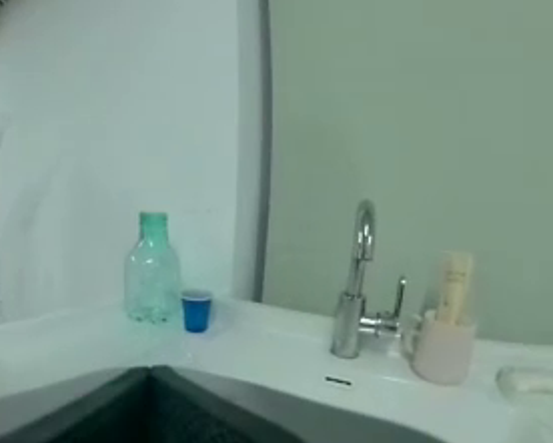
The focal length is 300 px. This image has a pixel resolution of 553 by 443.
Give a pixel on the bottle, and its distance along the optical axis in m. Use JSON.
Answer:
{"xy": [149, 269], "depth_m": 0.585}

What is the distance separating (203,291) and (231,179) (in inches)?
10.02

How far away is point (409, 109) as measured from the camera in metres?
0.678

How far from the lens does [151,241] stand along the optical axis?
59.8 centimetres

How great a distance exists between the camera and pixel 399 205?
0.687 m

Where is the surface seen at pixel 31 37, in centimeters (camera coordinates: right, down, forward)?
(-124.9, -107.2, 112.1)

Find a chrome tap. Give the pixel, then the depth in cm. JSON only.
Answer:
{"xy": [347, 323], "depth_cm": 53.1}

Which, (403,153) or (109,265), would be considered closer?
(403,153)

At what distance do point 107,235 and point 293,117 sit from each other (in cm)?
64.8

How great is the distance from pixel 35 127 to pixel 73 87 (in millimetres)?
369

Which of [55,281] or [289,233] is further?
[55,281]

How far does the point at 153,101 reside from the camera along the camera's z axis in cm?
76.4

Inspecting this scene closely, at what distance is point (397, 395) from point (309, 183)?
474mm

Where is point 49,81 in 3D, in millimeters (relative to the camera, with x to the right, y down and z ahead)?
(-967, -664, 1013)

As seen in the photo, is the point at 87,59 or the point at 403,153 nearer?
the point at 403,153

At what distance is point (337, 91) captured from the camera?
2.394 ft

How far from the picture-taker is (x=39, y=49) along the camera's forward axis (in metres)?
1.068

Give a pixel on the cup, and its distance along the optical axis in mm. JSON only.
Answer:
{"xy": [195, 309], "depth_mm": 578}

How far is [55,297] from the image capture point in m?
0.968

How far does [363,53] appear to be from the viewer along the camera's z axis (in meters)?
0.707
